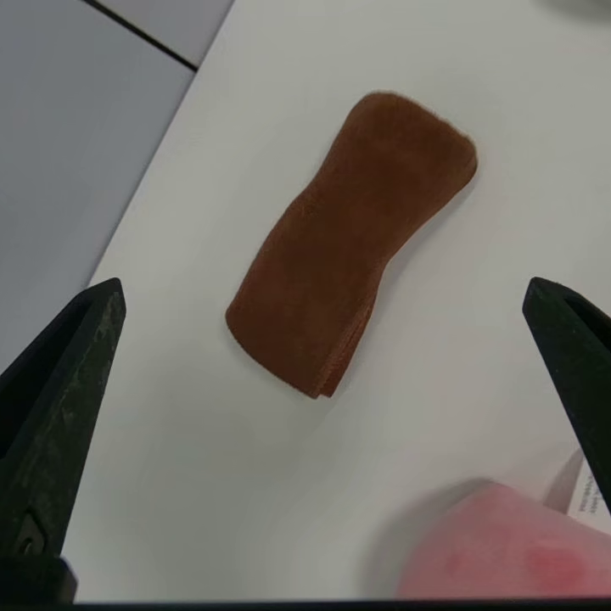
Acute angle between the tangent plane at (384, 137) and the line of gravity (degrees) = 85
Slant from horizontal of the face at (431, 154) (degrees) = 31
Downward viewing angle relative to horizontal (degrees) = 66
